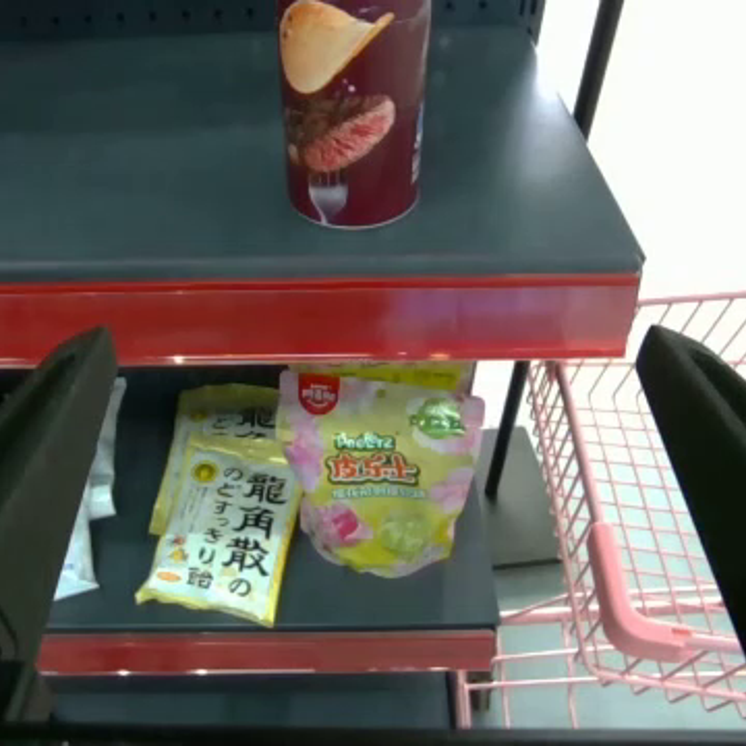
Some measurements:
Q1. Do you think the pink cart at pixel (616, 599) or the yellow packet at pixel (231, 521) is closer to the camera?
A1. The pink cart is in front.

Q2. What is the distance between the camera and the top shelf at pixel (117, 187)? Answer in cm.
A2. 35.9 centimeters, roughly.

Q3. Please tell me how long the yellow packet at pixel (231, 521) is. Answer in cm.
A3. Around 17.7 centimeters long.

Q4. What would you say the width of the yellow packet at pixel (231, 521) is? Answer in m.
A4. Close to 0.117 meters.

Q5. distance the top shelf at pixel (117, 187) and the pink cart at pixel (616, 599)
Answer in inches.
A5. I get 14.9 inches.

